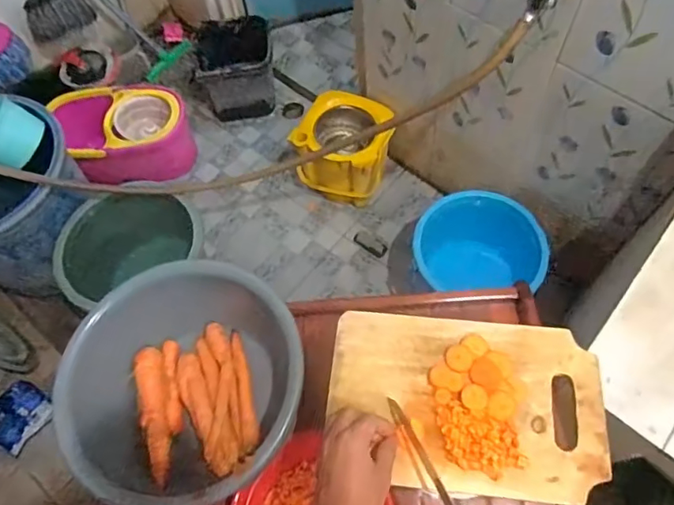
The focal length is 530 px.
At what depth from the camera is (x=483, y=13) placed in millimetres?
993

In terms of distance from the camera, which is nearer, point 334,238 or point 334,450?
point 334,450

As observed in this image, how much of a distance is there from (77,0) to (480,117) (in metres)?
1.29

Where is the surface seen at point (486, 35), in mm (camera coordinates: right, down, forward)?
(298, -433, 1021)

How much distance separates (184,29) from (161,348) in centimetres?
147.6

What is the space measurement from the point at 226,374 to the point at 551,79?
794 mm

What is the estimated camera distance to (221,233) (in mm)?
1640

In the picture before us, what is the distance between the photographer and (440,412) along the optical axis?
0.58 metres

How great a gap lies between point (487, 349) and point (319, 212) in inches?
46.54

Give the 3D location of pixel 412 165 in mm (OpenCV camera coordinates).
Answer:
(220, -255, 1528)

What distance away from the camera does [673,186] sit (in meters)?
0.97

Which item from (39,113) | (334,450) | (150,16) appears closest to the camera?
(334,450)

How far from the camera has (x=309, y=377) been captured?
0.85m

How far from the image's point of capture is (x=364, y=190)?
153.2 centimetres

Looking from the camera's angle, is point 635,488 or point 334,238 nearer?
point 635,488

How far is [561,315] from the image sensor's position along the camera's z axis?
4.415 ft

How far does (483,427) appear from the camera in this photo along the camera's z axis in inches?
22.26

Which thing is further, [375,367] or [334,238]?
[334,238]

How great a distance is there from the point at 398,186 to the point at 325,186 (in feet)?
0.77

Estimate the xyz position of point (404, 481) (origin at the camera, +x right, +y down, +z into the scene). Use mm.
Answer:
(72, 243, 578)

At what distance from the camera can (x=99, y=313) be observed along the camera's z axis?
2.386 feet

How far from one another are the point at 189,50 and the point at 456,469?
1730 mm

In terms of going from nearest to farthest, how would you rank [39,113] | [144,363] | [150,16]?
[144,363] → [39,113] → [150,16]
